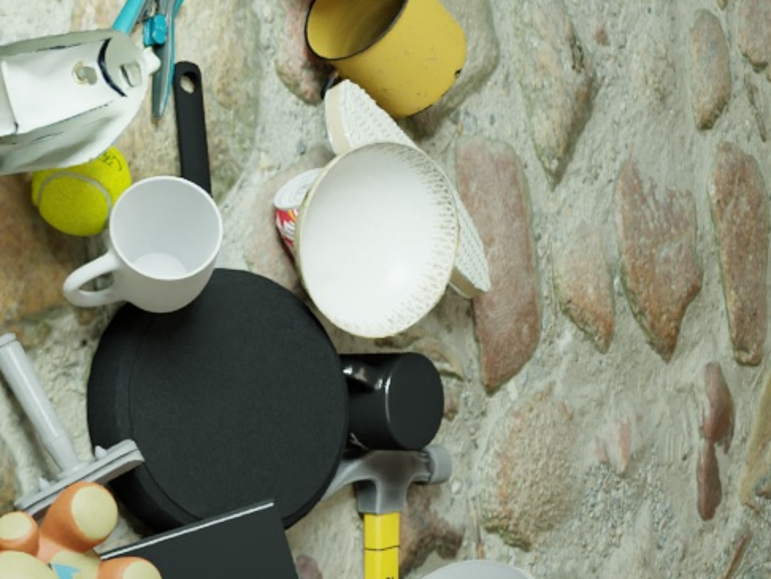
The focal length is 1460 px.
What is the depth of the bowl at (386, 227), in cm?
107.9
